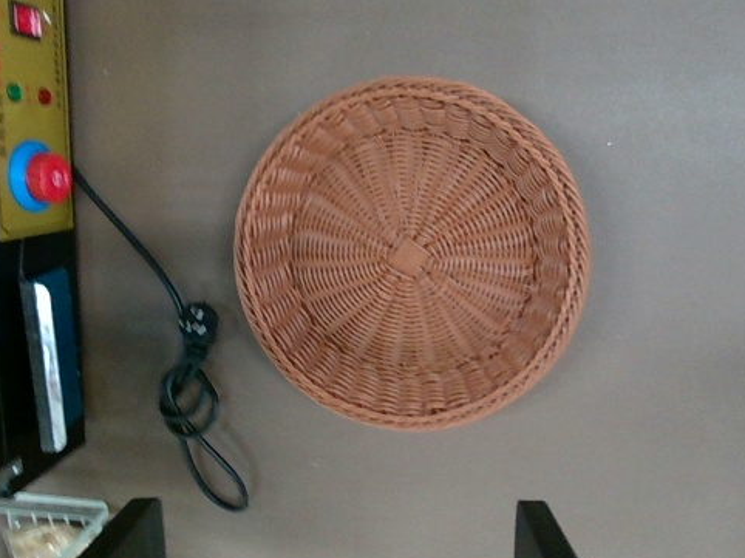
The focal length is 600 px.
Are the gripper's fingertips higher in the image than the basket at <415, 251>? no
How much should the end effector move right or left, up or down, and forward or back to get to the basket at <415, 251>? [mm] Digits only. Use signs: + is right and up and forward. 37, 49, 376
